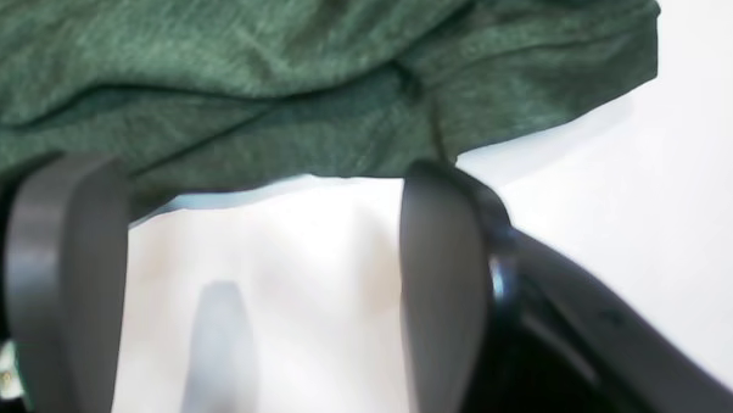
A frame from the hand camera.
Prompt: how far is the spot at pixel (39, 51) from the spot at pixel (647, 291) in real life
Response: Approximately 16.9 cm.

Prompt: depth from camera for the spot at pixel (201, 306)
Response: Approximately 17.9 cm.

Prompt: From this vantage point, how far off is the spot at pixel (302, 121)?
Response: Approximately 18.0 cm.

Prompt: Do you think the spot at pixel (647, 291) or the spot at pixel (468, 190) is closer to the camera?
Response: The spot at pixel (468, 190).

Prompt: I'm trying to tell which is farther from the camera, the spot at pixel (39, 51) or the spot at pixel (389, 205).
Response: The spot at pixel (389, 205).

